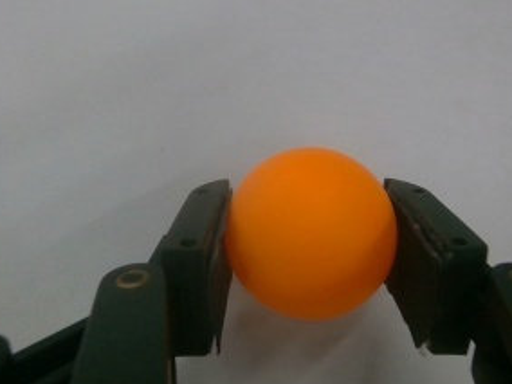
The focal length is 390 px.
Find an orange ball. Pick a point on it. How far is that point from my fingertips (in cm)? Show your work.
Where the fingertips would meet: pixel (302, 213), depth ≈ 11.4 cm
Orange ball: pixel (312, 219), depth ≈ 7.6 cm
Forward = object depth - fingertip depth = 7.6 - 11.4 = -3.8 cm
Right of the fingertips ≈ -0.1 cm
Down from the fingertips ≈ -0.1 cm
Distance = sqrt(forward^2 + right^2 + down^2) = sqrt((-3.8)^2 + (-0.1)^2 + (-0.1)^2) = 3.8 cm
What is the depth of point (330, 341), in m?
0.11
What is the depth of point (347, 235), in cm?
7.6
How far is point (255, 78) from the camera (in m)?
0.15
